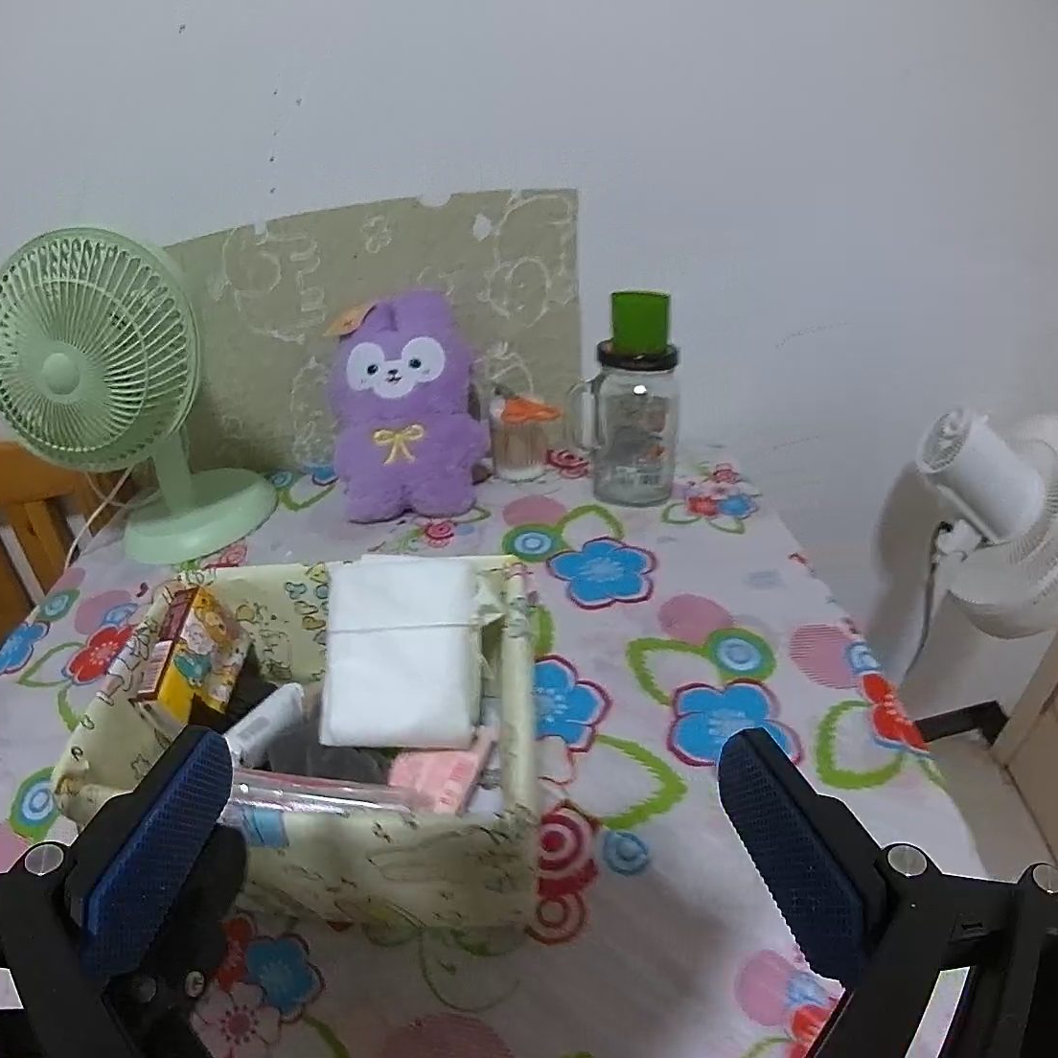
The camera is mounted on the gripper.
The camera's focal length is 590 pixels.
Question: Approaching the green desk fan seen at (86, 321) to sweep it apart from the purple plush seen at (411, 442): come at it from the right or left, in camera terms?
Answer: right

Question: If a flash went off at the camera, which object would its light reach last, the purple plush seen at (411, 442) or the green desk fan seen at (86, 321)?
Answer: the purple plush

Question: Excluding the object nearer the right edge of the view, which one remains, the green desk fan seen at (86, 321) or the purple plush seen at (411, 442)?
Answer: the green desk fan

